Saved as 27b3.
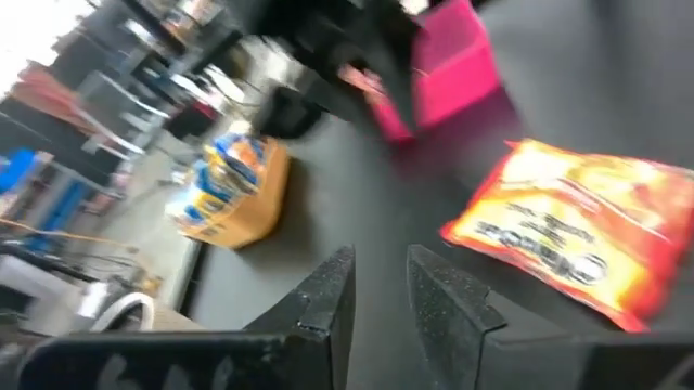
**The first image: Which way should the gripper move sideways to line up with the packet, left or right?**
right

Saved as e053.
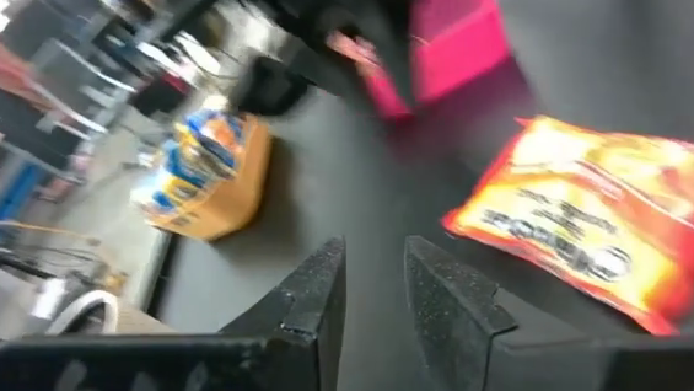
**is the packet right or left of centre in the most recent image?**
right

